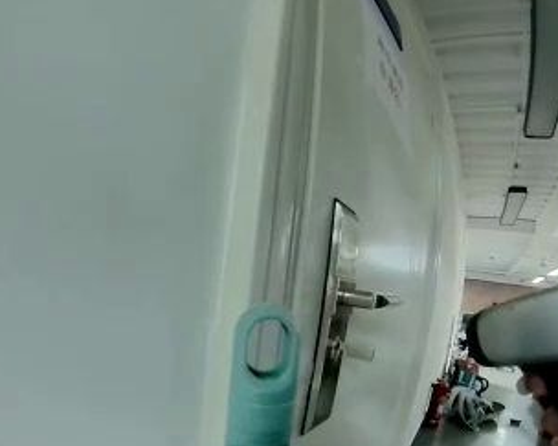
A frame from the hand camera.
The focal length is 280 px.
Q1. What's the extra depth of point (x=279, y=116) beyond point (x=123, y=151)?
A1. about 9.0cm

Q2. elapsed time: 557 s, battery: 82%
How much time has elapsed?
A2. The elapsed time is 557 seconds.

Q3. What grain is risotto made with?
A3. Short-grain rice, such as arborio

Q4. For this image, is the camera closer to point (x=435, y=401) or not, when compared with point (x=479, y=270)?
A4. yes

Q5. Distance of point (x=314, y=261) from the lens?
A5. about 33.6cm

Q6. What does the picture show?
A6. A close, wide-angle view of a white door with a metal handle, with a teal gripper part in front and a cluttered room to the right.

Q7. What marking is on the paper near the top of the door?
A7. Dark printed text

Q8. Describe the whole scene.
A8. A large pale door or panel with a metal handle plate fills most of the view, and a teal piece with a hole in it sticks up at the bottom. On the right is a room with a white ceiling, long light fixtures and assorted items in the distance. A pale, rounded object and part of a hand show at the right edge.

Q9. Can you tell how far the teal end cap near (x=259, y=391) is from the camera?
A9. about 8.0cm

